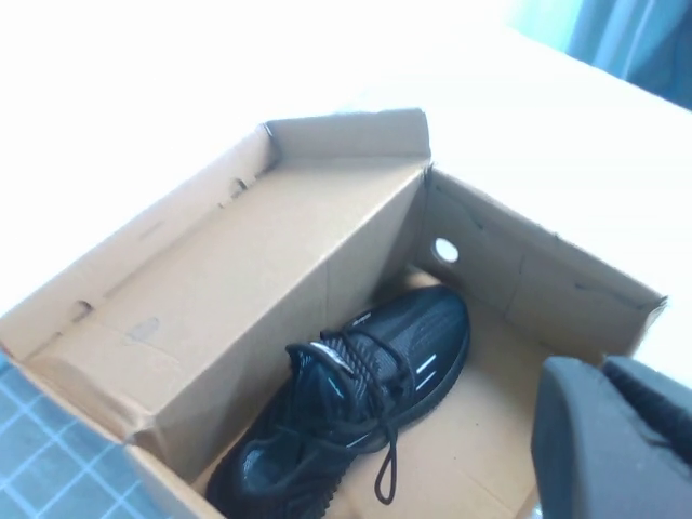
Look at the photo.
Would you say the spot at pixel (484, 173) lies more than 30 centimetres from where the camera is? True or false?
True

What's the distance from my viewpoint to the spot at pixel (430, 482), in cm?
51.2 centimetres

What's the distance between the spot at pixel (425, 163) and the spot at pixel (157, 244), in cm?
25.4 centimetres

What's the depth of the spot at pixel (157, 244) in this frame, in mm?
603 millimetres

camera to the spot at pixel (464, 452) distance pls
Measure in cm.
52.7 centimetres

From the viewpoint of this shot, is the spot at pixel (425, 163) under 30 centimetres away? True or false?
False

